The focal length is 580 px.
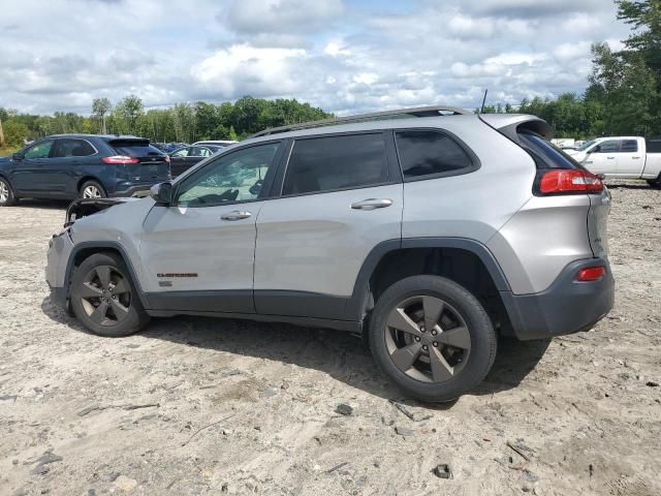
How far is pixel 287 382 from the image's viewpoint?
4.02 meters

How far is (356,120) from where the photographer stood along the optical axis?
415 cm

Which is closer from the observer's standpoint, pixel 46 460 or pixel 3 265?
pixel 46 460

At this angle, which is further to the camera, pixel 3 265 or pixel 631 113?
pixel 631 113

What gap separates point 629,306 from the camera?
5.45 m

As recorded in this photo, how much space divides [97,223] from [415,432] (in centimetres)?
318

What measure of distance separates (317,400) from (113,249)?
2306mm

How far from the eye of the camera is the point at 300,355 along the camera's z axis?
14.8 ft

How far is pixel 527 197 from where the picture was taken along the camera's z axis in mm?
3271

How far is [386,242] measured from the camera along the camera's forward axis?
3576 mm

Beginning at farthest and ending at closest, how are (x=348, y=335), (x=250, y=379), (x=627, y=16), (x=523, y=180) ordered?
(x=627, y=16) → (x=348, y=335) → (x=250, y=379) → (x=523, y=180)

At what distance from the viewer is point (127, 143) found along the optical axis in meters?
12.5

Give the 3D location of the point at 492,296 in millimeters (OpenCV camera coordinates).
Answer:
(1032, 307, 3688)

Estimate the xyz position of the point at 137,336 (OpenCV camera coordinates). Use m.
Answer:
(-1.66, 0.76, 4.98)

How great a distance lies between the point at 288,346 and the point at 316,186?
4.72 ft

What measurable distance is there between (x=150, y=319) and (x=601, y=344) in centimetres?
371

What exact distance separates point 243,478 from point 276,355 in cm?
161

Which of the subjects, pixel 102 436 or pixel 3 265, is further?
pixel 3 265

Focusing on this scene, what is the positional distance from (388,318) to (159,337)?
7.51 feet

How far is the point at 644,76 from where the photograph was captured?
117 ft

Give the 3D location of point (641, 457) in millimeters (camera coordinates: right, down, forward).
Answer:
(1623, 1090, 3010)

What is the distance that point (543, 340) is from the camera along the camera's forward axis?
4.61 m

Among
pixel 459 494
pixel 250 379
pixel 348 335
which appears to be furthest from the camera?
pixel 348 335
